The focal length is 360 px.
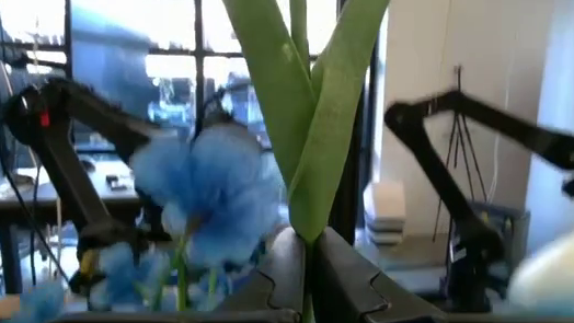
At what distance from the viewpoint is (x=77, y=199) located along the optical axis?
490mm

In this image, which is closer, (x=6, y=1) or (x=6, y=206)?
(x=6, y=206)

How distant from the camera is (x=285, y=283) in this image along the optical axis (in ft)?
0.22

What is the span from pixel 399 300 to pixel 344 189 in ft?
1.55

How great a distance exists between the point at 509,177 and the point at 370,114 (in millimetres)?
1346

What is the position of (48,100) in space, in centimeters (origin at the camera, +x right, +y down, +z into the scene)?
(-33.4, -8.6, 48.8)

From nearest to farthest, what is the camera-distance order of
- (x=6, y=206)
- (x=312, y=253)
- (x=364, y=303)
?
(x=364, y=303) < (x=312, y=253) < (x=6, y=206)

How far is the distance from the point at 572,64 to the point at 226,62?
8.613 ft

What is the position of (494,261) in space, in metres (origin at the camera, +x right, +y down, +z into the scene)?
(0.350, 0.169, 0.597)

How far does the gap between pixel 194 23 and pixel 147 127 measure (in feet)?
9.39

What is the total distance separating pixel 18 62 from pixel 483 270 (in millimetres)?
1202

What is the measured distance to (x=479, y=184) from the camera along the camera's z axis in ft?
10.78

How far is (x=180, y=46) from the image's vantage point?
9.888ft

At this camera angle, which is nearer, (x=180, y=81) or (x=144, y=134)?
(x=144, y=134)

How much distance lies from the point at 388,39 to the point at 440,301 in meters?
2.82

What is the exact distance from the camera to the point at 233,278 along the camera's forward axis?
0.33 m

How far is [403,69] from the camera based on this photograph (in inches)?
122.35

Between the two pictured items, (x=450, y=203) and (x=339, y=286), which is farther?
(x=450, y=203)

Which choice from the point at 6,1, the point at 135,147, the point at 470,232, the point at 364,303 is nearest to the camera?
the point at 364,303

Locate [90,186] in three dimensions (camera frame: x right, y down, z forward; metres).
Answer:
(-0.291, 0.037, 0.513)

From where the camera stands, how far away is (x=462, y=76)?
300.3cm

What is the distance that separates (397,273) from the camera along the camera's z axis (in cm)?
261.0

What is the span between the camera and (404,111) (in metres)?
0.63
